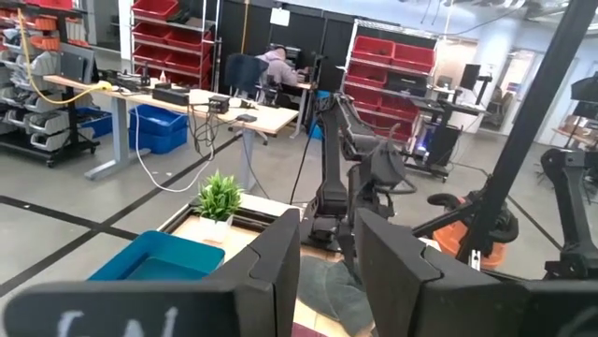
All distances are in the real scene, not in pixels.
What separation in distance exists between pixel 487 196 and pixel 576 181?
0.25m

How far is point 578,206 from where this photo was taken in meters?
0.72

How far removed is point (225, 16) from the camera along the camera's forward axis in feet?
15.90

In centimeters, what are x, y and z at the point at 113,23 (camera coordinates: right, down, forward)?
(-317.3, -248.5, 504.6)

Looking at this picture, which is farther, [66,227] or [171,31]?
[171,31]

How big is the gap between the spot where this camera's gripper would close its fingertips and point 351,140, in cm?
51.9

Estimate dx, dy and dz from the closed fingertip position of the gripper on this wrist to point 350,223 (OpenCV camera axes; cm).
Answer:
(8.5, 8.1, 47.4)

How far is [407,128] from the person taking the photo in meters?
4.52

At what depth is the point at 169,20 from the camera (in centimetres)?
464.9

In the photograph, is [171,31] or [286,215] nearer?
[286,215]

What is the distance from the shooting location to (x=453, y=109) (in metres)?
3.77

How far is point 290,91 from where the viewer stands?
468.6cm

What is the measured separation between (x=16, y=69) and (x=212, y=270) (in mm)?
2872

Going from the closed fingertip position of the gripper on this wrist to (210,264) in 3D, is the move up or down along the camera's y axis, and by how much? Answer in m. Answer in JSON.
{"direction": "down", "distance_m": 0.179}

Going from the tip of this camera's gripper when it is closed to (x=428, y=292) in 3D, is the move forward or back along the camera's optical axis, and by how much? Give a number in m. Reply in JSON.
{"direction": "back", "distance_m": 0.052}

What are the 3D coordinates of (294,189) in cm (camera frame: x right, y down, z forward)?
(-6.6, 17.8, 296.9)

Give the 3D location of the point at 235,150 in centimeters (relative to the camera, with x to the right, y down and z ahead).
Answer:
(-83.0, -26.7, 383.2)

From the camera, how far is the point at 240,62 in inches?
143.65

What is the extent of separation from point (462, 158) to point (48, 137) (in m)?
4.93

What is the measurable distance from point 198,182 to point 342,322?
257.0 cm

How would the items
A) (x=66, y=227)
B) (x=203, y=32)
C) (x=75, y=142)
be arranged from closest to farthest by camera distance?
(x=66, y=227) → (x=75, y=142) → (x=203, y=32)

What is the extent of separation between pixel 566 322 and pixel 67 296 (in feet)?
0.18

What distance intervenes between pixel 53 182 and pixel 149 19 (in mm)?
3332

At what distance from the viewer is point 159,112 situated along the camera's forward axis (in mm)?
3431

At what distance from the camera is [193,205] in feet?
2.78

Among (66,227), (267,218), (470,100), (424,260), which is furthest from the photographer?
(470,100)
